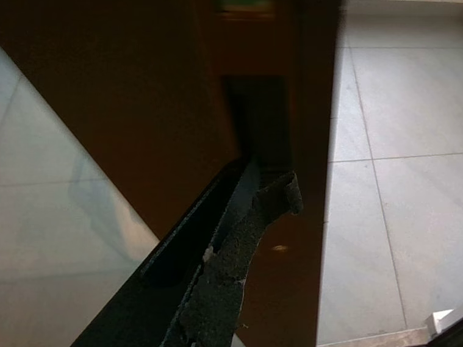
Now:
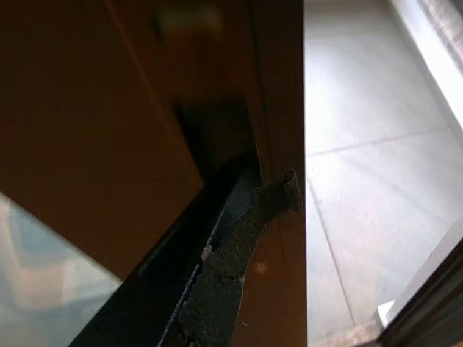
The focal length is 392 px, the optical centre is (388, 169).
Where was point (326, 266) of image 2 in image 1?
[384, 266]
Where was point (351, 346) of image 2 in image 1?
out of view
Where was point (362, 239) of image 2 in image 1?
[422, 246]
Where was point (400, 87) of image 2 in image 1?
out of view
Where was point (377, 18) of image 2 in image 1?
[455, 36]
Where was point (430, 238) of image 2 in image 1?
out of view
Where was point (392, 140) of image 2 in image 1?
[459, 155]
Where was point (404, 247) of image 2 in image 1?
[461, 260]
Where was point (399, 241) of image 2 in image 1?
[457, 254]
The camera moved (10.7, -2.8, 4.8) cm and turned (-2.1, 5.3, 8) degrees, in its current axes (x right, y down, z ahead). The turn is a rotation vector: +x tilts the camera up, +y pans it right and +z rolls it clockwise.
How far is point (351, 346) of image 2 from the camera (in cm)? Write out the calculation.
In image 1: out of view, so can't triangulate
Estimated depth ≈ 112.1 cm
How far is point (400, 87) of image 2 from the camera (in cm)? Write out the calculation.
In image 1: out of view, so can't triangulate
Estimated depth ≈ 164.8 cm
